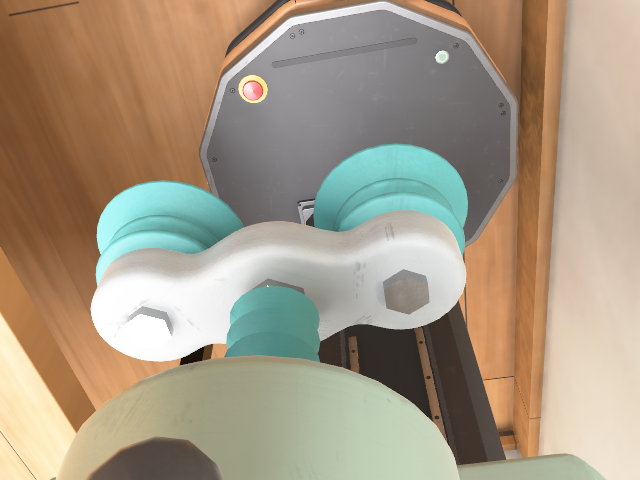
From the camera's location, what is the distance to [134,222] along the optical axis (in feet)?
0.402

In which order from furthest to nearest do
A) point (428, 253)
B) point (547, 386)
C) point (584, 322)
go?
1. point (547, 386)
2. point (584, 322)
3. point (428, 253)

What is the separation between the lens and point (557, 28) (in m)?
1.053

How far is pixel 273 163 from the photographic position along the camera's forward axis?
3.536 feet

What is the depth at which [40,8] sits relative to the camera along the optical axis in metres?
1.165

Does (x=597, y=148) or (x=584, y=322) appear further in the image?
(x=584, y=322)

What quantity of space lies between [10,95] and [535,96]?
1.054 metres

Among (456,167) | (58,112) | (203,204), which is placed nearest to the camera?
(203,204)

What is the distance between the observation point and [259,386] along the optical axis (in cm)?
6.4

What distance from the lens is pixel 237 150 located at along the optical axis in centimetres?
106.2

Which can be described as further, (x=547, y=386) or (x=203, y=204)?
(x=547, y=386)

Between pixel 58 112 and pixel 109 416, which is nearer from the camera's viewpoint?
pixel 109 416

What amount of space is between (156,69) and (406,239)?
123.2 centimetres

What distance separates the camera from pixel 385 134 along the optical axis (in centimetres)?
104.9

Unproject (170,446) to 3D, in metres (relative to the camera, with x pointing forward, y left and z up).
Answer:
(0.047, 0.011, -0.016)

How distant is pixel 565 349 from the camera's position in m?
1.328

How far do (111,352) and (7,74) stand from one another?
0.794 metres

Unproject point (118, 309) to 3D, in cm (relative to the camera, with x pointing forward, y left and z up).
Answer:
(11.3, 3.7, -1.3)

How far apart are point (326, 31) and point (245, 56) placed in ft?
0.438

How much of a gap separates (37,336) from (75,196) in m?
0.847

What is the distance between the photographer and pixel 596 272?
1.072m

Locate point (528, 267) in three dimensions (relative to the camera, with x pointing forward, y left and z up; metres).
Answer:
(1.424, -0.484, -0.064)

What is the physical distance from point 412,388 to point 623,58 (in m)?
0.538
